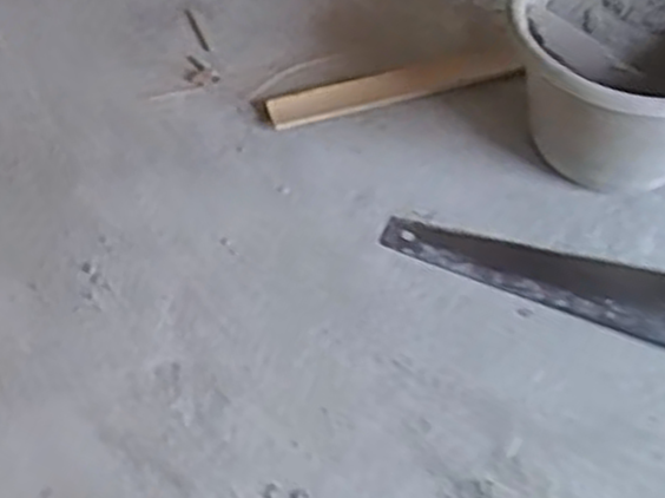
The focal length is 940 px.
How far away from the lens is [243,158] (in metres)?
0.94

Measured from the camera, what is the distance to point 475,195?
3.013ft

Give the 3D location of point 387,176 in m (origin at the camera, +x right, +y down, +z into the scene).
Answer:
(0.054, -0.072, 0.928)

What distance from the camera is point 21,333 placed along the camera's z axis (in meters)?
0.83

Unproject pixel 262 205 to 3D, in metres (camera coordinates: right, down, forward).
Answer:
(-0.067, -0.042, 0.911)

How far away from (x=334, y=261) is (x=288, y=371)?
4.65 inches

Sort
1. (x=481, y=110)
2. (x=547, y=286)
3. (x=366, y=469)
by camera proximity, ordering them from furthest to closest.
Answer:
1. (x=481, y=110)
2. (x=547, y=286)
3. (x=366, y=469)

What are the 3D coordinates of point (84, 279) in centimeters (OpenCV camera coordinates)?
(-22.3, 2.6, 86.2)

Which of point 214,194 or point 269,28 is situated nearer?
point 214,194

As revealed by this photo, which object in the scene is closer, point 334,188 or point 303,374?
point 303,374

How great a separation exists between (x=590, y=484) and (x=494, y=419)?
8.9 centimetres

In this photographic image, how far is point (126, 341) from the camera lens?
825 mm

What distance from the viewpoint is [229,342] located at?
822 mm

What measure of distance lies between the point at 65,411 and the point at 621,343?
0.47 metres

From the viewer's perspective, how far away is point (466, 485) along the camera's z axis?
0.76 m

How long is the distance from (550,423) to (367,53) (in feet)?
1.48

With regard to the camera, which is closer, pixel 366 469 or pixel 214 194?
pixel 366 469

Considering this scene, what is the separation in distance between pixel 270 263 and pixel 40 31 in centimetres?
40.7

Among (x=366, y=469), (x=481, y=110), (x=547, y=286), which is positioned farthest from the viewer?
(x=481, y=110)

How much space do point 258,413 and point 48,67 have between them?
18.39 inches

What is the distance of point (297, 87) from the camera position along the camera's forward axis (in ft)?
3.23

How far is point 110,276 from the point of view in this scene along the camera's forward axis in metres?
0.87

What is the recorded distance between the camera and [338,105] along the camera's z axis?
0.98 metres
